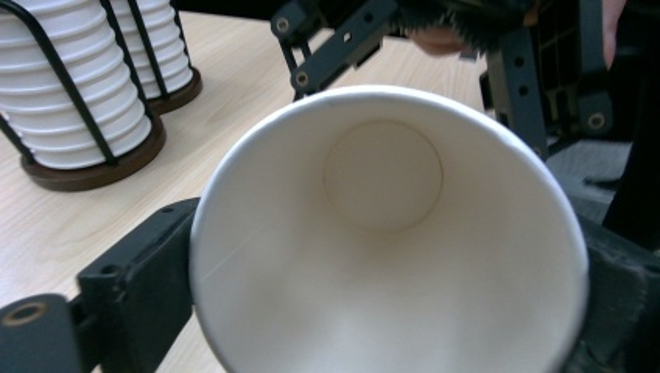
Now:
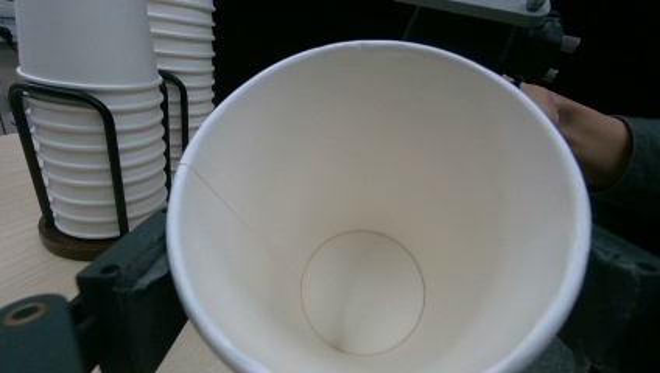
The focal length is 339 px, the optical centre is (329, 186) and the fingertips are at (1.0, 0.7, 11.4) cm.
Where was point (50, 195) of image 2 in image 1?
[17, 130]
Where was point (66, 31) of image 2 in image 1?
out of view
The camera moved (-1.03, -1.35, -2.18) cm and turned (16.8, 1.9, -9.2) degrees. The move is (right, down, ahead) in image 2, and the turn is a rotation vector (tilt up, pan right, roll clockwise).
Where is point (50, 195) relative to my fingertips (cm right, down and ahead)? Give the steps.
In image 1: (17, 130)
Lens distortion: small
Corrected for the turn = (17, 130) rotated by (-16.8, -1.9, 9.2) degrees = (10, 179)
Shift in x = 10 - 50 = -40 px
Pixels from centre = 10 - 329 = -319 px
Depth = (focal length * move right - pixels from centre * move ahead) / shift = (339 * (-1.03) - (-319) * (-2.18)) / (-40) = (-349.17 - 695.42) / (-40) = -1044.59 / (-40) = 26.1 cm
Right of the camera ≈ -21.8 cm
Down from the camera ≈ 0.6 cm
Offset = (right, down, depth) - fingertips = (-21.8, 0.6, 26.1) - (1.0, 0.7, 11.4) = (-22.8, -0.1, 14.7) cm
Is that point where the fingertips would close? no
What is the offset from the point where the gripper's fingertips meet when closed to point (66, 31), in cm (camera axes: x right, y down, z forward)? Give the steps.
In image 1: out of view, so can't triangulate
Estimated depth ≈ 20.9 cm
Right of the camera ≈ -16.5 cm
Down from the camera ≈ -9.7 cm
Offset = (right, down, depth) - fingertips = (-16.5, -9.7, 20.9) - (1.0, 0.7, 11.4) = (-17.5, -10.4, 9.5) cm
Is that point where the fingertips would close? no
